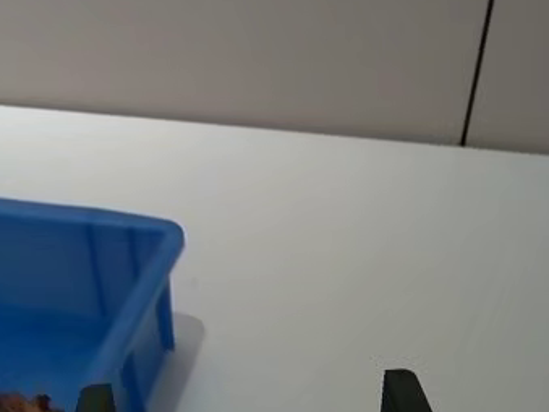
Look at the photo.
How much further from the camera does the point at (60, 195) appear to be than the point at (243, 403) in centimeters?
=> 15.4 centimetres
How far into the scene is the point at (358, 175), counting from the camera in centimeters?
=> 50.5 centimetres
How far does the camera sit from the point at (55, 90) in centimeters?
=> 59.8 centimetres
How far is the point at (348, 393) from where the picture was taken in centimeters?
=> 32.9 centimetres
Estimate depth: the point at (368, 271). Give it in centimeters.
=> 41.1 centimetres
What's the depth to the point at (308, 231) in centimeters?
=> 44.4 centimetres
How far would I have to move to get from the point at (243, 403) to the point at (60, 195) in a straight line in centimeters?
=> 23.9 centimetres
